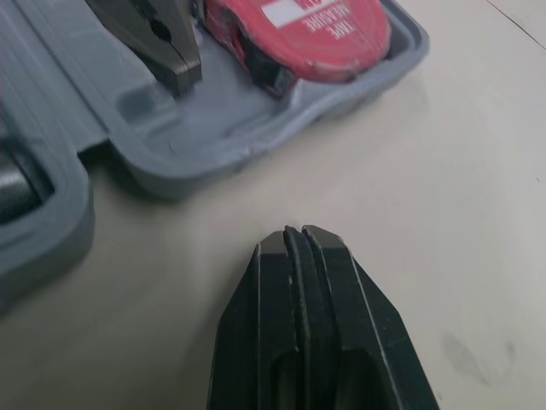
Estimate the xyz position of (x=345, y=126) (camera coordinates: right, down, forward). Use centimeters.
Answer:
(2.8, -3.2, 13.6)

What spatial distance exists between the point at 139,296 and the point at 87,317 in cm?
1.3

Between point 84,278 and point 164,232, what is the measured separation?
0.077ft

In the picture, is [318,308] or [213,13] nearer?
[318,308]

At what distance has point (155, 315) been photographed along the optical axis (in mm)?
88

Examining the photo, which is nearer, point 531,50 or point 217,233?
point 217,233

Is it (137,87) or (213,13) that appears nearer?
(137,87)

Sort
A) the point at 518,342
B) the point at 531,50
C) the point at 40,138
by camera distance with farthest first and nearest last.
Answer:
the point at 531,50, the point at 518,342, the point at 40,138

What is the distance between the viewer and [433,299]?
11.1 centimetres

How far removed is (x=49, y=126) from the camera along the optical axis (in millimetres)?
85

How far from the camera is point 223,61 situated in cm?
12.5

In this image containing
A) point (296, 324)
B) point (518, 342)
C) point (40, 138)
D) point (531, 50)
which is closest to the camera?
point (296, 324)

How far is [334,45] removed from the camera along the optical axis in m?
0.118

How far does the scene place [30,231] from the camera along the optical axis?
7.2cm

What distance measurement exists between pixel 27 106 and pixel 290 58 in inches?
3.04

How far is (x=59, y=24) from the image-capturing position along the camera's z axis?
10.4cm

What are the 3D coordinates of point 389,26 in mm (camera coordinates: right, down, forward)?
(45, -71, 132)

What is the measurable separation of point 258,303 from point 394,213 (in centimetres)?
7.9

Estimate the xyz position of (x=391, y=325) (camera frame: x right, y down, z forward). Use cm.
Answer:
(2.1, 2.2, 6.1)

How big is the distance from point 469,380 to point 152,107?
128 mm

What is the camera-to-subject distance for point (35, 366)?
0.254 ft

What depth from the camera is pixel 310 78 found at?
0.113m

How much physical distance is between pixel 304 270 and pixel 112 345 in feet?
0.173
